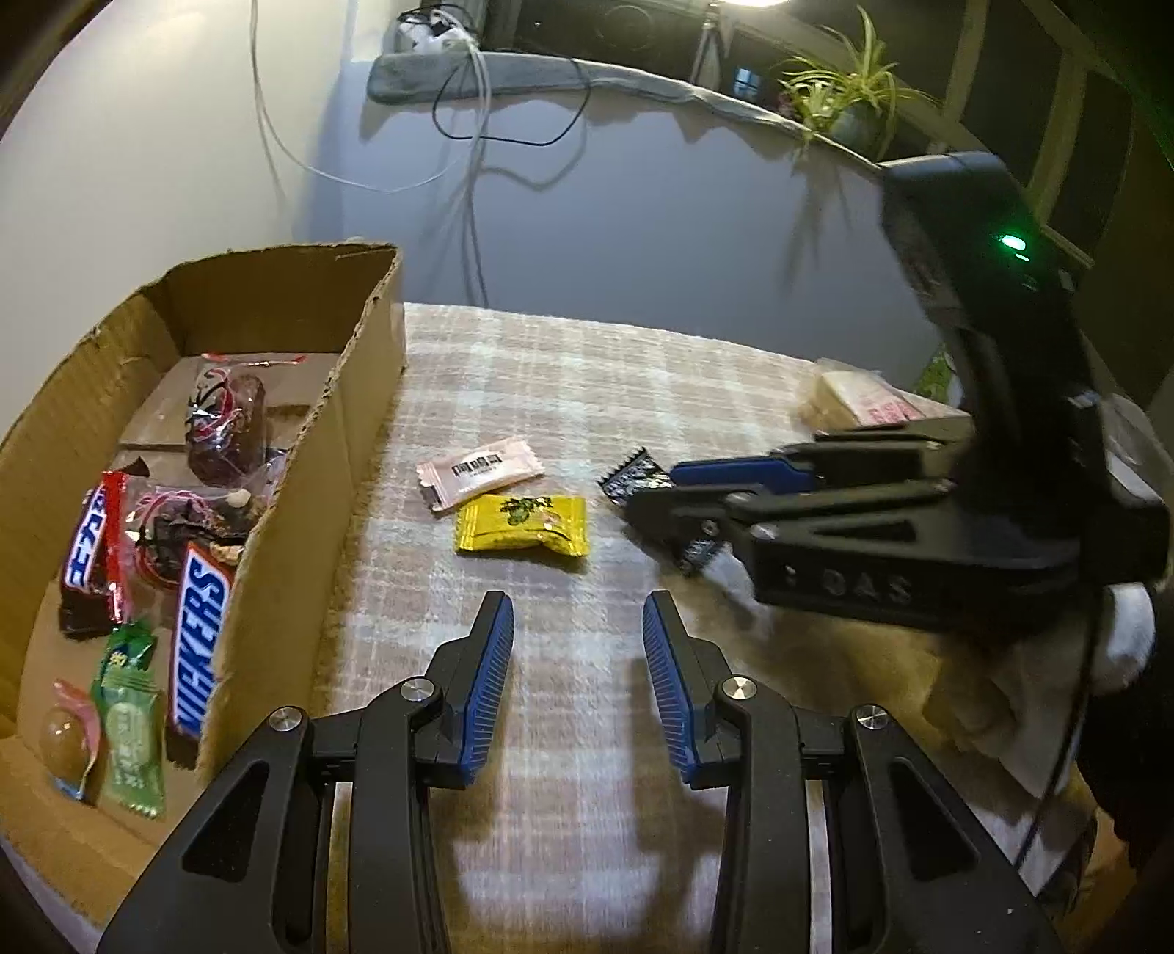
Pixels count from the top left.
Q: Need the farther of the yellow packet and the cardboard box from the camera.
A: the cardboard box
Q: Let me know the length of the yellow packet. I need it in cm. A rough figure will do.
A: 5 cm
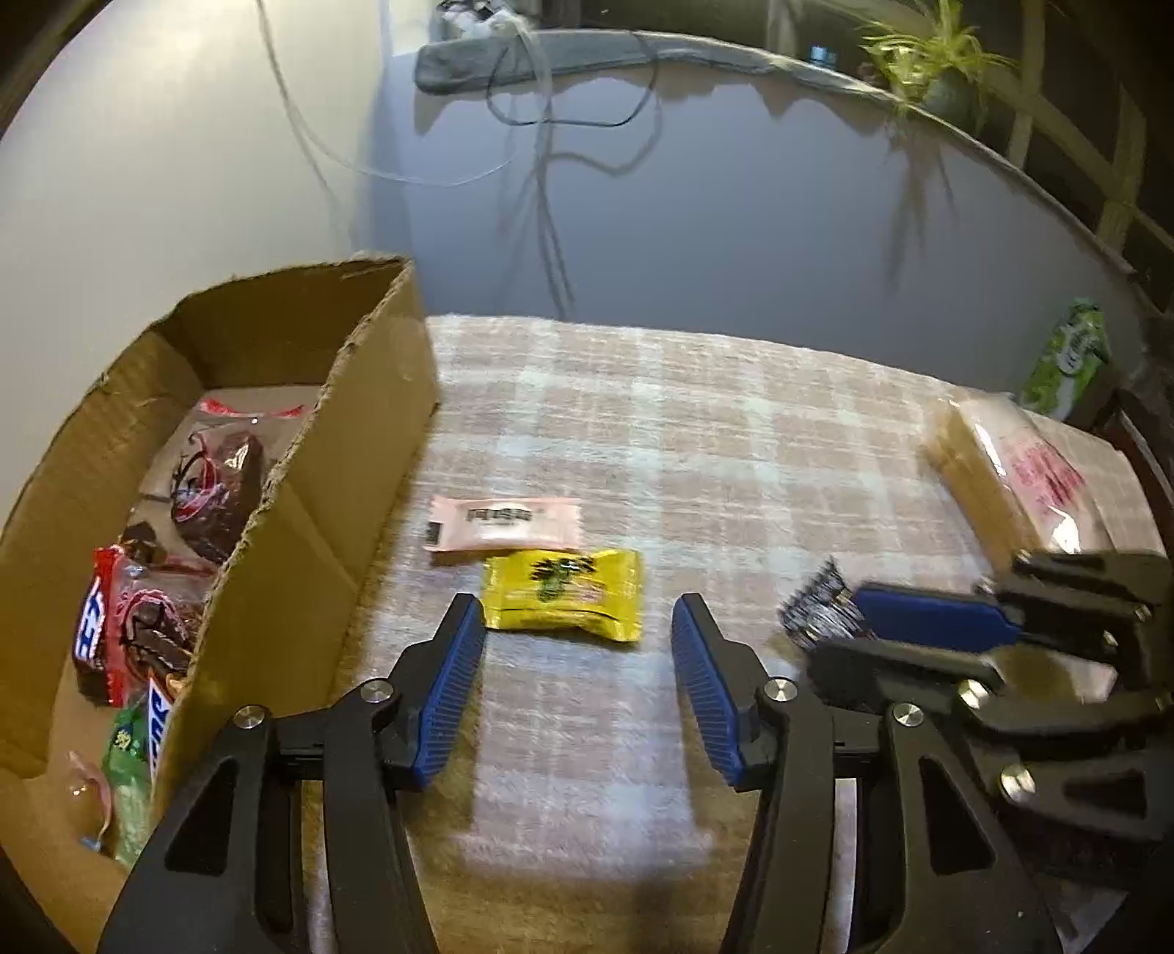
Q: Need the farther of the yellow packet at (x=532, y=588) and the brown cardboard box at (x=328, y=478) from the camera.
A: the yellow packet
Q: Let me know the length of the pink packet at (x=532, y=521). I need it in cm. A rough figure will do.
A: 5 cm
